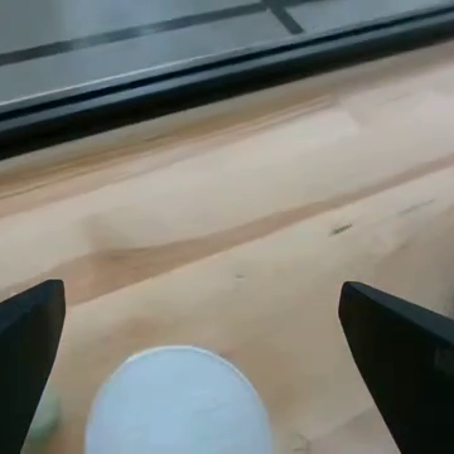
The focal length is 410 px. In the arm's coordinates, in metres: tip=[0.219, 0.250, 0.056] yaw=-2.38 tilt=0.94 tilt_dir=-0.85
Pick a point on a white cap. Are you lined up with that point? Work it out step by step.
White cap: pixel (177, 405)
Going straight down, the gripper lands at: (189, 373)
Error right in the image ≈ -0.009 m
Error up in the image ≈ -0.026 m
Image right, in the arm's axes = (cos(yaw), sin(yaw)) = (cos(-2.38), sin(-2.38)) = (-0.724, -0.690)
Image up, in the arm's axes = (-sin(yaw), cos(yaw)) = (0.690, -0.724)
Move = error right · image right + error up · image up = -0.009 · (-0.724, -0.690) + (-0.026) · (0.690, -0.724) = (-0.011, 0.025) m
New position = tip + move = (0.219, 0.250) + (-0.011, 0.025) = (0.208, 0.275) m
Length of the move = √((-0.011)² + 0.025²) = 0.027 m
Lined up (within 0.02 m)? 0.027 ≥ 0.02, so no
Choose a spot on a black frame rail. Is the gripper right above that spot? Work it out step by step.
Black frame rail: pixel (146, 88)
Going straight down, the gripper lands at: (189, 373)
Error right in the image ≈ -0.024 m
Error up in the image ≈ 0.162 m
Image right, in the arm's axes = (cos(yaw), sin(yaw)) = (cos(-2.38), sin(-2.38)) = (-0.724, -0.690)
Image up, in the arm's axes = (-sin(yaw), cos(yaw)) = (0.690, -0.724)
Move = error right · image right + error up · image up = -0.024 · (-0.724, -0.690) + 0.162 · (0.690, -0.724) = (0.129, -0.101) m
New position = tip + move = (0.219, 0.250) + (0.129, -0.101) = (0.348, 0.149) m
Length of the move = √(0.129² + (-0.101)²) = 0.164 m
Lined up (within 0.02 m)? 0.164 ≥ 0.02, so no
